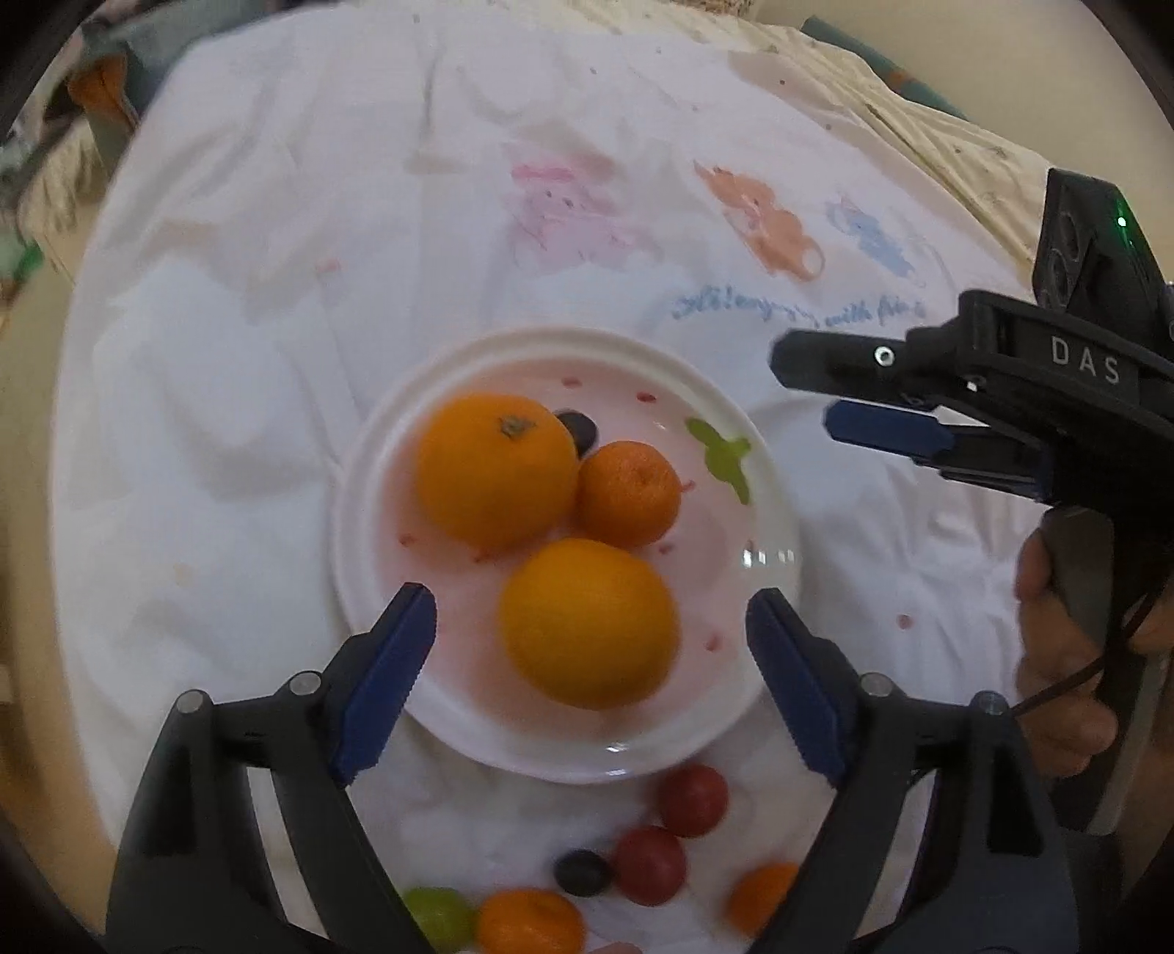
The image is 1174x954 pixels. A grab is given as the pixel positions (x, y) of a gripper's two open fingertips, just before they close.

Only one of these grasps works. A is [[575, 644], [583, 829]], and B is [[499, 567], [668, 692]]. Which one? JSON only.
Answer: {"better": "B", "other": "finger_hits_object"}

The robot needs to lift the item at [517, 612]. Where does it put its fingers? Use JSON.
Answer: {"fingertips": [[586, 529], [588, 729]]}

